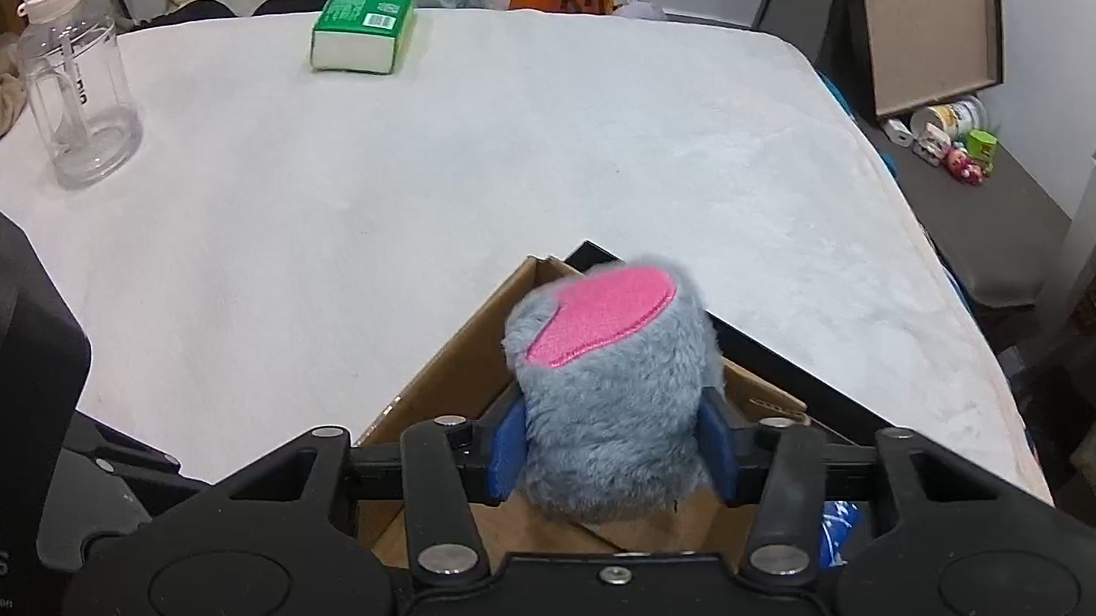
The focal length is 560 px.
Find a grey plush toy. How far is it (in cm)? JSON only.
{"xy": [610, 350], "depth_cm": 12.7}
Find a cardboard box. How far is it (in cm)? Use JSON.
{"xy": [468, 374], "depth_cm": 23.1}
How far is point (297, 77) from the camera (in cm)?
47.2
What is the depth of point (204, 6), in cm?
113.9
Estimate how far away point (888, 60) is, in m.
0.63
